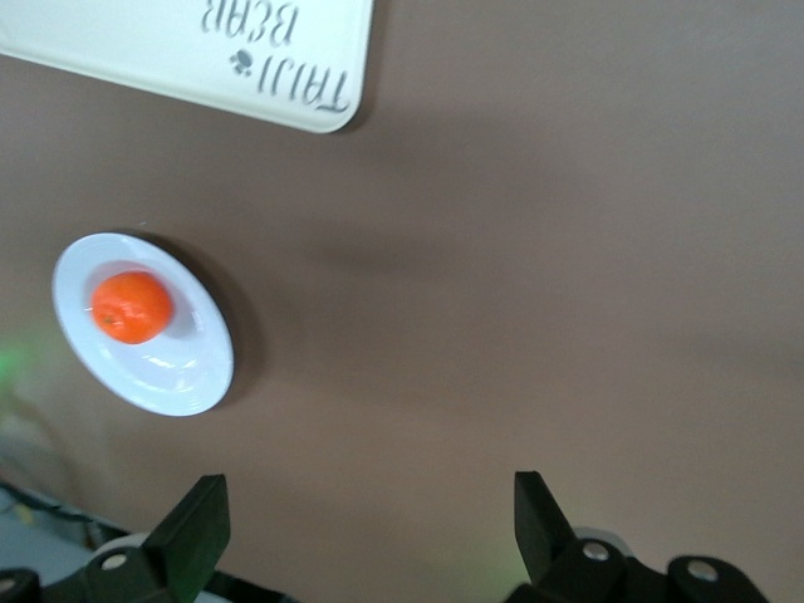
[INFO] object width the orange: 8 cm.
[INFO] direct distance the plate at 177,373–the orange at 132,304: 11 cm.
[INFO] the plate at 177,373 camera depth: 55 cm.
